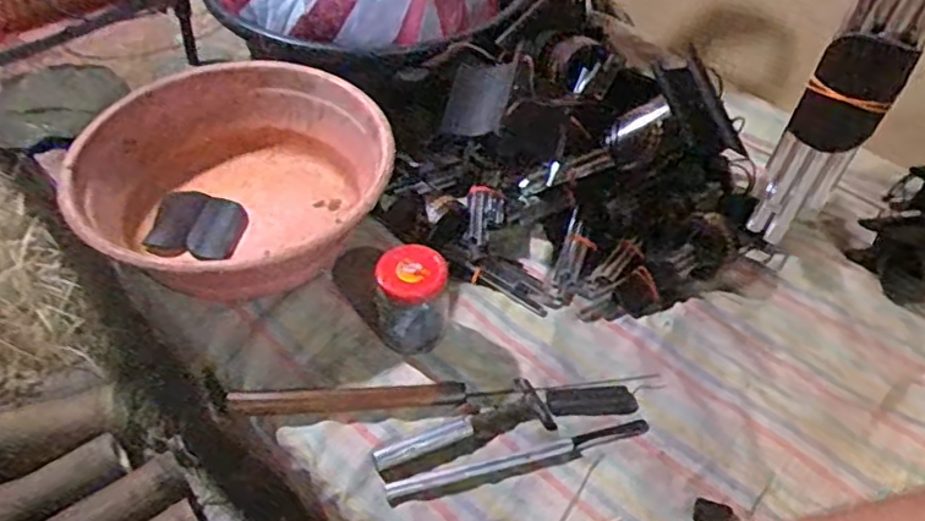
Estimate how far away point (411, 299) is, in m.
0.671
